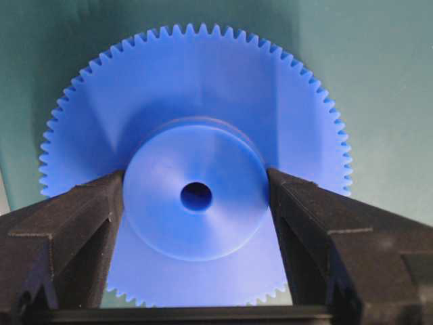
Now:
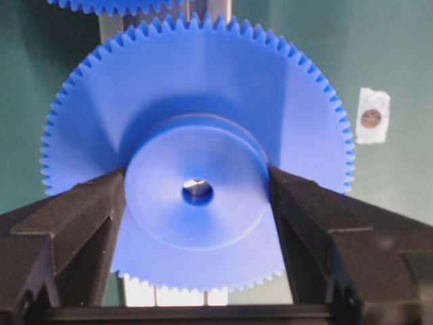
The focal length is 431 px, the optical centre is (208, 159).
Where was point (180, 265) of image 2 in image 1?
out of view
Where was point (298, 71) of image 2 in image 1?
moved
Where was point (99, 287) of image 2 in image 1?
moved
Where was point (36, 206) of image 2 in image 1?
on the gripper
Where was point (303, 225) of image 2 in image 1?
on the gripper
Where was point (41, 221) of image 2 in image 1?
on the gripper
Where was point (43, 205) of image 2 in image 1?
on the gripper
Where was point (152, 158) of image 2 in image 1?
moved
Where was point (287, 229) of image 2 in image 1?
on the gripper
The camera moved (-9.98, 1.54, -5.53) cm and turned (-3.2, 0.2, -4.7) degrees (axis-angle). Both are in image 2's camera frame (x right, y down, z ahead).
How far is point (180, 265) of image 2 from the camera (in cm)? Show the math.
Match in image 1: out of view, so can't triangulate
Depth by eye ~ 18.4 cm
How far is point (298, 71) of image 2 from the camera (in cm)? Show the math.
Match in image 1: it moved, so can't triangulate
Depth by eye ~ 15.3 cm
